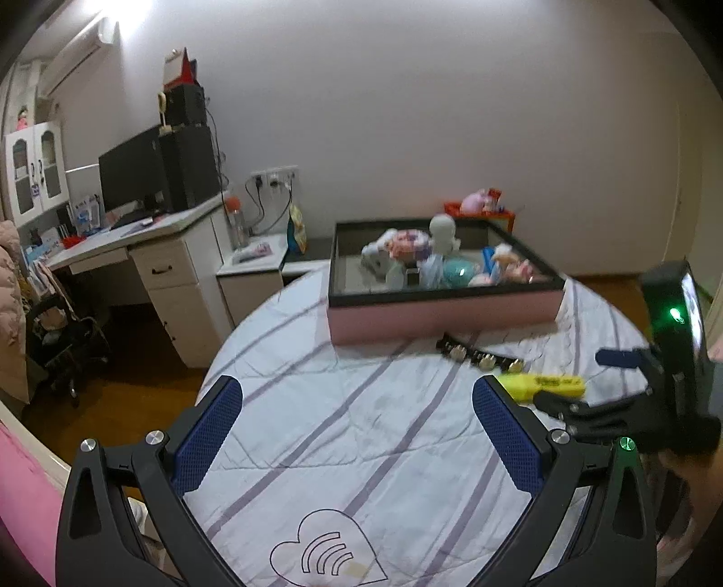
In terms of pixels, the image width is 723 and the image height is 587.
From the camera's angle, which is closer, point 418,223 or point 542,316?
point 542,316

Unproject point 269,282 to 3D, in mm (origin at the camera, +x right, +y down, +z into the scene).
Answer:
(-359, -61, 1136)

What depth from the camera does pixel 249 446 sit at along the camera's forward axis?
18.6cm

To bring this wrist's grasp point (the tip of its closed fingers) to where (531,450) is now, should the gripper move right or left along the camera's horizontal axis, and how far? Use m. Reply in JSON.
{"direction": "right", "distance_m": 0.052}

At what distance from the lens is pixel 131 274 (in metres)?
1.538

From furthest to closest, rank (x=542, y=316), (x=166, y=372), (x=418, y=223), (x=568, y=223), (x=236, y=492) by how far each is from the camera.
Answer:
(x=568, y=223) → (x=166, y=372) → (x=418, y=223) → (x=542, y=316) → (x=236, y=492)

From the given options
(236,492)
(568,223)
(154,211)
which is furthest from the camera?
(568,223)

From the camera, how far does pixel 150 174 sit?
3.357 ft

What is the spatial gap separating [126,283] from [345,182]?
176.3 centimetres

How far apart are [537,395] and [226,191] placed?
4.872ft

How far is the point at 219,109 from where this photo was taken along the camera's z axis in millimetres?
1035

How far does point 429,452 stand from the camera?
17.7cm

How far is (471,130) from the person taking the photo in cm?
114.8

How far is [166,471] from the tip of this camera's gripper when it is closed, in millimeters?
95

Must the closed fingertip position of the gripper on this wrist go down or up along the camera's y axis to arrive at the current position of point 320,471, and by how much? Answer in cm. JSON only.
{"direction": "down", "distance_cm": 9.0}

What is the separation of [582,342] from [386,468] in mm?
268

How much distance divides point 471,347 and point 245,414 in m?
0.222

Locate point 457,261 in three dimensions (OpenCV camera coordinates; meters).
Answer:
(0.141, -0.049, 0.361)

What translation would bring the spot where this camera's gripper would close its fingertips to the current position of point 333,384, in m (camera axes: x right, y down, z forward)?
(-0.019, 0.044, 0.111)

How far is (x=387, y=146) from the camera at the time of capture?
1204 mm

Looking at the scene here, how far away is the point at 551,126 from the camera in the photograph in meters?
1.082

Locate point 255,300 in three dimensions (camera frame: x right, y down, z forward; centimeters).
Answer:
(-44.7, 1.6, 118.8)

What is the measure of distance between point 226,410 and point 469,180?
152.1 centimetres

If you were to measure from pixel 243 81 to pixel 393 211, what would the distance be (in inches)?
41.35

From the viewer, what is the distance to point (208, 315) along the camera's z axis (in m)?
1.044

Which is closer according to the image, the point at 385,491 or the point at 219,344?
the point at 385,491
